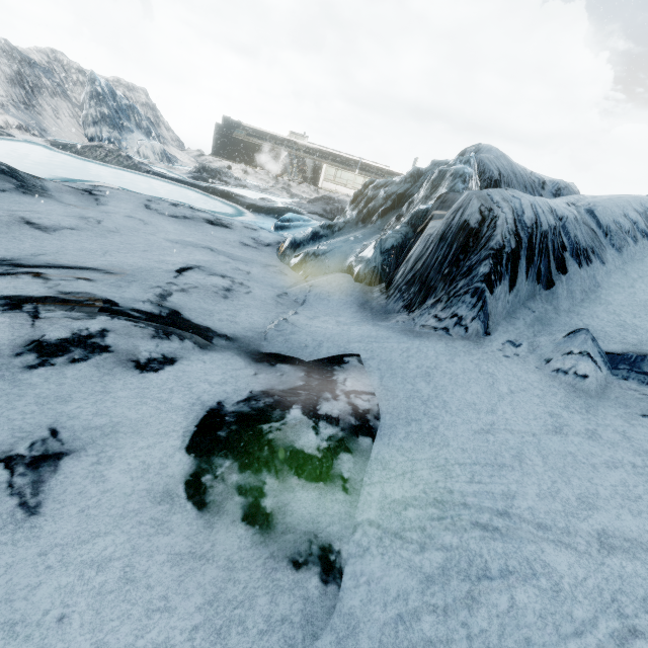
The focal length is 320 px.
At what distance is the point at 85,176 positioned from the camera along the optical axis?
15969 mm

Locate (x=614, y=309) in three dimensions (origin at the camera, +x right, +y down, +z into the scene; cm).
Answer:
(468, -24, 522)

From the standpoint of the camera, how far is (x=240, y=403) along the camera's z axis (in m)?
3.51

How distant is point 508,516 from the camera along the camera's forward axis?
2.58 m

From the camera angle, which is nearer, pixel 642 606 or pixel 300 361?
pixel 642 606

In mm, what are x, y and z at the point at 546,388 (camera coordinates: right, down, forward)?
(2710, 784, 3951)

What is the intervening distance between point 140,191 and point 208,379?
53.0ft

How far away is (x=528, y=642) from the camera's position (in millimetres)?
1920

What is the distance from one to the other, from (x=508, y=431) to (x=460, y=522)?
4.24ft

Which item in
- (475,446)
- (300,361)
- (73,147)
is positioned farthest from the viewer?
(73,147)

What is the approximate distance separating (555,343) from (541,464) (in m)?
2.08

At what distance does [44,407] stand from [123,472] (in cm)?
100

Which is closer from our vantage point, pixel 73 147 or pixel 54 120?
pixel 73 147

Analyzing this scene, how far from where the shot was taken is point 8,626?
1781 mm

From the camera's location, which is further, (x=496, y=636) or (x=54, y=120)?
(x=54, y=120)

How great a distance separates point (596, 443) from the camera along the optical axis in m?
3.15

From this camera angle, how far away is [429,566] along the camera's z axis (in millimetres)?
2324

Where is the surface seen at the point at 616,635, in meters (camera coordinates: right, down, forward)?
(1.72, 1.83, 1.90)

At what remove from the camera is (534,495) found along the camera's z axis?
272cm

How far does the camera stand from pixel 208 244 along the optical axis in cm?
997

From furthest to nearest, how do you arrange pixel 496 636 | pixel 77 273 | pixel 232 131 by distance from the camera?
pixel 232 131, pixel 77 273, pixel 496 636

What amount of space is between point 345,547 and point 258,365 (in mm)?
2420

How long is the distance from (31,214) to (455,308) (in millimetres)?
9735
